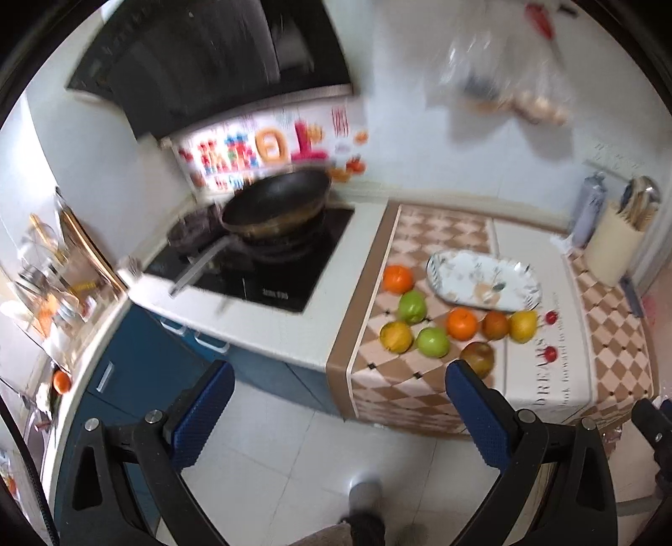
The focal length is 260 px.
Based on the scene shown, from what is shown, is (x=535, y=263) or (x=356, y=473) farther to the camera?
(x=356, y=473)

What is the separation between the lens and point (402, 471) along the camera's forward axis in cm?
87.4

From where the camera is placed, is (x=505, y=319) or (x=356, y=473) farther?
(x=356, y=473)

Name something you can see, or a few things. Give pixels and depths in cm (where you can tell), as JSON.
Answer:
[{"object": "empty patterned plate", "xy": [483, 280], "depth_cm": 51.4}, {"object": "yellow fruit", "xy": [523, 326], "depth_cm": 38.2}, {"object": "stove", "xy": [269, 273], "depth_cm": 63.5}, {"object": "black wok", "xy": [276, 203], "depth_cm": 72.2}, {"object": "checked cloth", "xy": [613, 336]}, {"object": "brown fruit", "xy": [478, 355], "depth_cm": 37.0}]

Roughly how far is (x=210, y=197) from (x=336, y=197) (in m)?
0.613

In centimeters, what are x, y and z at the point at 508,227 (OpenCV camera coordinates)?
(50.4, -17.4, 62.9)

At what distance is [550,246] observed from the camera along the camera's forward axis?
21.75 inches

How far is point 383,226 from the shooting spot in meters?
0.695

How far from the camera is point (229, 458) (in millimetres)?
991

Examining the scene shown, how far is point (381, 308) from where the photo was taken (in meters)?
0.522

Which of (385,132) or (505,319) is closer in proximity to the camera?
(505,319)

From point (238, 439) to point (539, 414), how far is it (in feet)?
4.140

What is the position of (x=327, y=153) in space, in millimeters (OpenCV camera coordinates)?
(-33, -413, 726)

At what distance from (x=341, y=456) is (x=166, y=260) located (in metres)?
1.078

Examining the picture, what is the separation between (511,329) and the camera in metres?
0.402

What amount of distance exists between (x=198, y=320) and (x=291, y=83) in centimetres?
64.2

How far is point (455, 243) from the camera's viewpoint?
2.015 ft

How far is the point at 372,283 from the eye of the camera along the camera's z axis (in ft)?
1.867
